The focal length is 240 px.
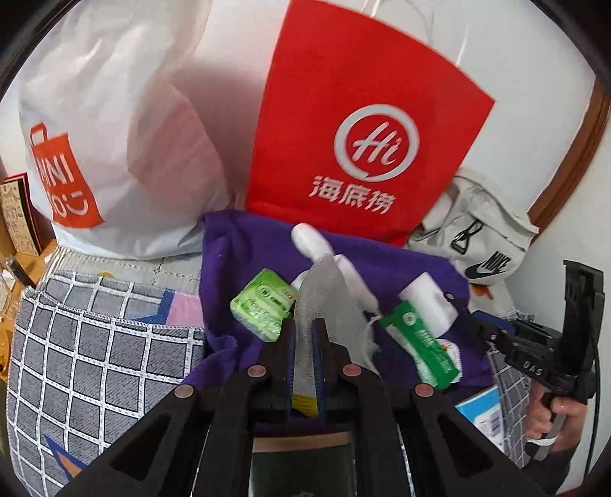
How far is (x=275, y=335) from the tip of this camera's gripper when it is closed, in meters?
0.072

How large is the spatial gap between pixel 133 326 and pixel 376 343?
0.252 metres

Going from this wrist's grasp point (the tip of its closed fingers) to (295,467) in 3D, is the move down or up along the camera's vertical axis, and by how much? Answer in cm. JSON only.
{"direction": "down", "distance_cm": 9.0}

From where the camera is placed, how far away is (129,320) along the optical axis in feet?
0.585

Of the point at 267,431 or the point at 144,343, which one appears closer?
the point at 267,431

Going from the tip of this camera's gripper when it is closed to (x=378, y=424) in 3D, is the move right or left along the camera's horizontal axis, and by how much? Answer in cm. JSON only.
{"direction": "right", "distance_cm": 2.2}

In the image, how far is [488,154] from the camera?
0.305m

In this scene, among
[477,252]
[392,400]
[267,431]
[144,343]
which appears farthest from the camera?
[477,252]

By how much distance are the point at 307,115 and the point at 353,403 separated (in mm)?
206

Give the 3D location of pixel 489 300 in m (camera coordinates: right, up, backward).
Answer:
(0.389, -0.071, -0.368)

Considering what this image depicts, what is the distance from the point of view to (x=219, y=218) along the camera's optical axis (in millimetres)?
222

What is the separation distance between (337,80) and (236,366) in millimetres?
257

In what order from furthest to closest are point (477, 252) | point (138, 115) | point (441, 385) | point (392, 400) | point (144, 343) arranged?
point (477, 252) → point (441, 385) → point (144, 343) → point (138, 115) → point (392, 400)

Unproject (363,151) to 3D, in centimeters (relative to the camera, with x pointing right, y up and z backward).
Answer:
(5.9, 11.0, -20.1)

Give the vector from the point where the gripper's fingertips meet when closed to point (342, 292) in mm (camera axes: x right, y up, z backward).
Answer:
(28, 16, -29)

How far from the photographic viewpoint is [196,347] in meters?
0.189

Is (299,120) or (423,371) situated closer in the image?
(299,120)

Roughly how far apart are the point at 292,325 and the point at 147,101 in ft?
0.515

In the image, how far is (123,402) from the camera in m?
0.134

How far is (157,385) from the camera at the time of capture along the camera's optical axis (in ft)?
0.511

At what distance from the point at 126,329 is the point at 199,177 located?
6.29 inches

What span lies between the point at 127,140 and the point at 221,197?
0.465ft

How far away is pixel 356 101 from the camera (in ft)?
0.528

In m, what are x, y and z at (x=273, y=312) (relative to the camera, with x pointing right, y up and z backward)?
(-0.025, -0.040, -0.200)

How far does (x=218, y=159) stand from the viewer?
0.213 metres

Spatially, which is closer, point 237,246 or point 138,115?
point 138,115

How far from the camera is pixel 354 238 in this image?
11.23 inches
